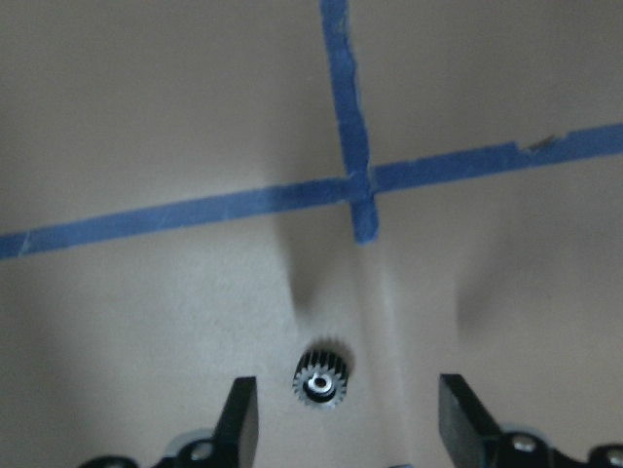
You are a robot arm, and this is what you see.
What distance is the bearing gear seen at (320,374) from the camera at? [cm]
Answer:
Approximately 18.2 centimeters.
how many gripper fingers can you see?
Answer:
Two fingers.
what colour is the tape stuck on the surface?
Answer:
The tape is blue.
If I'm looking through this camera, how far away is the point at (586,287)? [cm]
Answer:
Depth: 16.7 centimeters.
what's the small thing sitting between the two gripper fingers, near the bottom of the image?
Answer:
It's a small toothed gear with a hole in the middle.
Could you figure out which of the point at (14,332) and the point at (591,67) is farther away?
Answer:
It would be the point at (14,332).
Say whether the point at (115,78) is located less than 10 centimeters from the camera that shot this.
Answer:
no
